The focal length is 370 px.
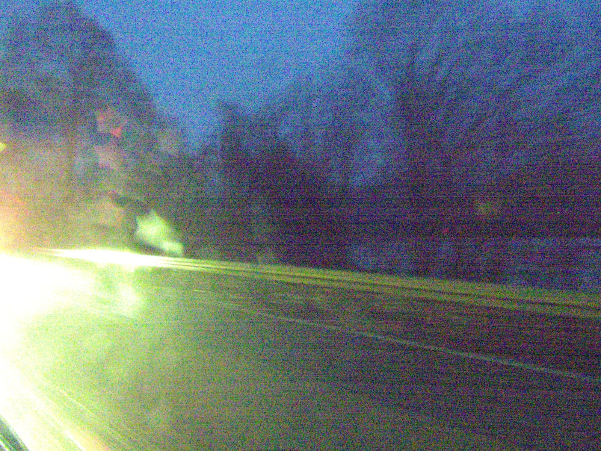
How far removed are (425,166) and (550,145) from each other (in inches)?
352

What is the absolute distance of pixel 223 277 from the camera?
999 centimetres

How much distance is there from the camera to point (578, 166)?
84.8ft

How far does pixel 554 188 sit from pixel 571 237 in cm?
488

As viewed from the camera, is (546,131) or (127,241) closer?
(546,131)

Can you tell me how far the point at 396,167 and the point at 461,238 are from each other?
7010 millimetres

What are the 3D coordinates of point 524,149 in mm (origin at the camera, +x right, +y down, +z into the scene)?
(14585, -4812, 25173)

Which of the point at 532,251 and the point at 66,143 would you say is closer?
the point at 532,251

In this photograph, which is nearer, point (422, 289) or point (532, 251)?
point (532, 251)

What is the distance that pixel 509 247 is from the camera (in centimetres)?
2538

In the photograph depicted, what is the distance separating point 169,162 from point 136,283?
2393 inches

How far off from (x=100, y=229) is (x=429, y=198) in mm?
66443

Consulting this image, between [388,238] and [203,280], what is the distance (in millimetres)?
18155

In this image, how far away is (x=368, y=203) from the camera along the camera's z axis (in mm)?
37229

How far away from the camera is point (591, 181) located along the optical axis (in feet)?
71.1

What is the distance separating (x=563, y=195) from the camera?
2369cm

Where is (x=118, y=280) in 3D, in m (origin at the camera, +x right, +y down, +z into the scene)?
(-5.72, 1.67, 11.50)

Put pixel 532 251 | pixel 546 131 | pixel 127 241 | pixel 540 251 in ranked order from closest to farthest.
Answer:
1. pixel 532 251
2. pixel 540 251
3. pixel 546 131
4. pixel 127 241

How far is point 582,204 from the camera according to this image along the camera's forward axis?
84.9 feet

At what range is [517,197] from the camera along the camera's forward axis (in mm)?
24031

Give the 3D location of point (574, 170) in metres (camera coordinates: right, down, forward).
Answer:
(18.06, -3.57, 25.74)

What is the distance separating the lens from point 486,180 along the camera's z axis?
2559cm

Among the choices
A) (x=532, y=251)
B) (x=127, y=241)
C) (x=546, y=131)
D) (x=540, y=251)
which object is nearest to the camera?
(x=532, y=251)
